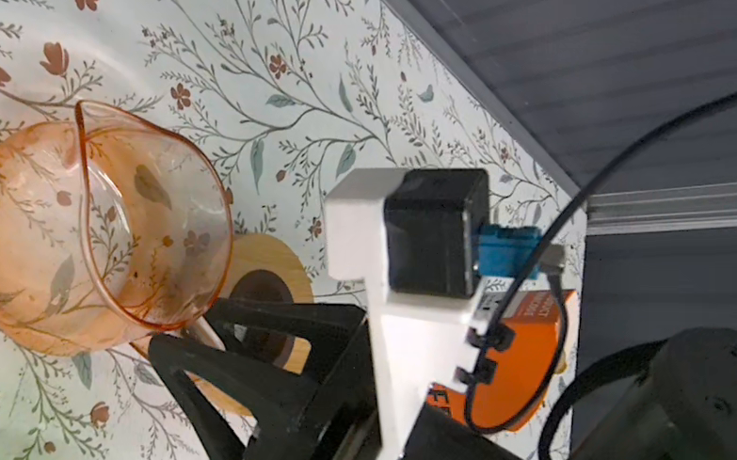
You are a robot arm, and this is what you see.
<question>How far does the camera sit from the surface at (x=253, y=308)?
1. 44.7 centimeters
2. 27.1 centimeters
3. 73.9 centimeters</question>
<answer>2</answer>
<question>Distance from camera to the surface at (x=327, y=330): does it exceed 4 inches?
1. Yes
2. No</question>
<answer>1</answer>
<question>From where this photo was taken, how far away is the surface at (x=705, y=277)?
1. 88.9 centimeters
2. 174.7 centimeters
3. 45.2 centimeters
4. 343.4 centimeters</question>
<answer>1</answer>
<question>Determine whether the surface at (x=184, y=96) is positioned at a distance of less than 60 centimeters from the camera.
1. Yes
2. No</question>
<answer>1</answer>
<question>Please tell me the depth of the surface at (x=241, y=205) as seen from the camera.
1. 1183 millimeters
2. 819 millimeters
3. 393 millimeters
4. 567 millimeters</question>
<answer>3</answer>
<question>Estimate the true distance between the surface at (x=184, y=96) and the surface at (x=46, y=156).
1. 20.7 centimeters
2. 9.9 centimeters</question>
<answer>2</answer>
